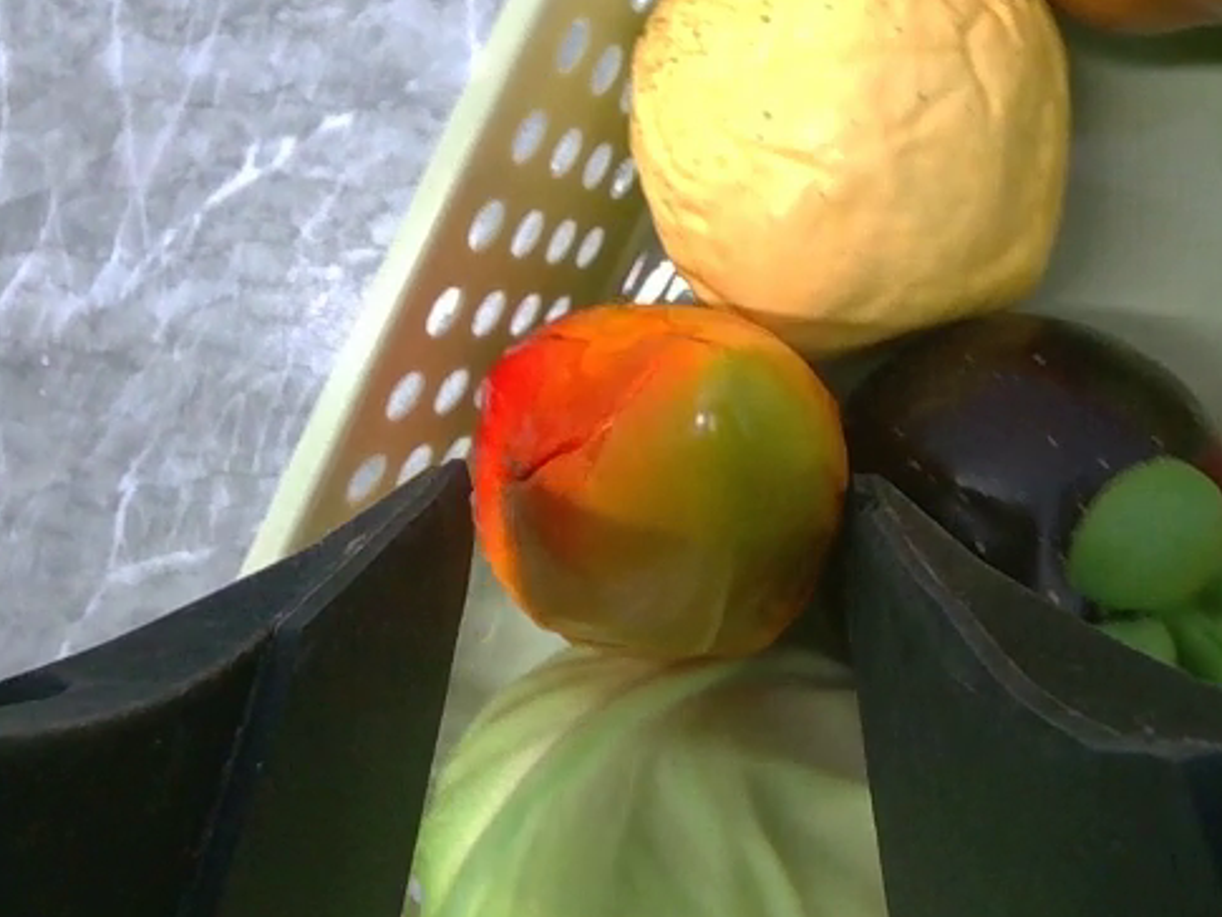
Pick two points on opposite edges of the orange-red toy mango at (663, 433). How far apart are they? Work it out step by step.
Physical span ≈ 4.6 cm
Edge pixels: (633, 650), (682, 306)
Span in pixels = √((682 − 633)² + (650 − 306)²) = 347 px
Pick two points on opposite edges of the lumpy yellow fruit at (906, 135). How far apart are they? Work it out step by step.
Physical span ≈ 6.9 cm
Edge pixels: (656, 8), (1060, 214)
Span in pixels = √((1060 − 656)² + (214 − 8)²) = 453 px
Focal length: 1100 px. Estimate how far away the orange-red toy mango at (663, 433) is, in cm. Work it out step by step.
Distance = focal length × physical span / span in pixels = 1100 × 4.6 / 347 = 14.6 cm
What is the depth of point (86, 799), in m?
0.057
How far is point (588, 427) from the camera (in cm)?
13.7
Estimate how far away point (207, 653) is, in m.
0.082
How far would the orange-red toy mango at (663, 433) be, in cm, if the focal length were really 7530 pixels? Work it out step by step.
Distance = focal length × physical span / span in pixels = 7530 × 4.6 / 347 = 99.8 cm
